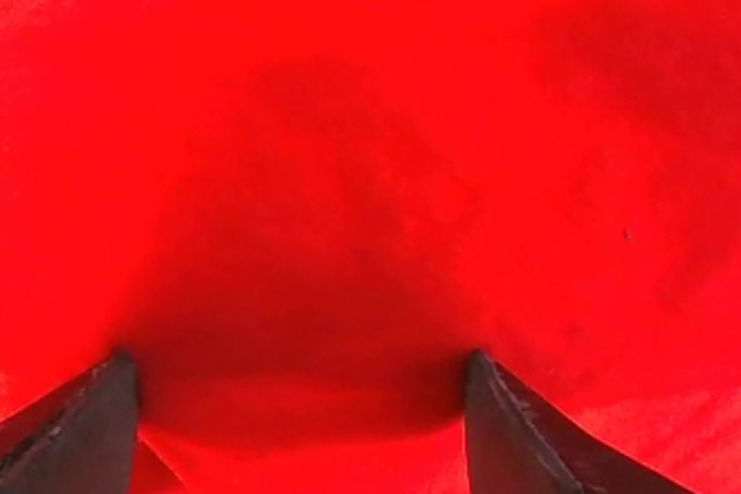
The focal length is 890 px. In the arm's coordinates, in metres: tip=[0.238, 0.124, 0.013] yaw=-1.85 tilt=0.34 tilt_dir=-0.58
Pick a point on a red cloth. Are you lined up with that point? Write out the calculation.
Red cloth: at (297, 70)
Where the gripper would land: (294, 364)
Gap right in the image ≈ 0.001 m
Gap up in the image ≈ 0.051 m
Image right, in the arm's axes = (cos(yaw), sin(yaw)) = (cos(-1.85), sin(-1.85)) = (-0.276, -0.961)
Image up, in the arm's axes = (-sin(yaw), cos(yaw)) = (0.961, -0.276)
Move = gap right * image right + gap up * image up = 0.001 * (-0.276, -0.961) + 0.051 * (0.961, -0.276) = (0.049, -0.015) m
Goal = tip + move = (0.238, 0.124) + (0.049, -0.015) = (0.287, 0.109) m
Distance to move = sqrt(0.049^2 + (-0.015)^2) = 0.051 m
Lined up (within 0.02 m)? 0.051 >= 0.02, so no
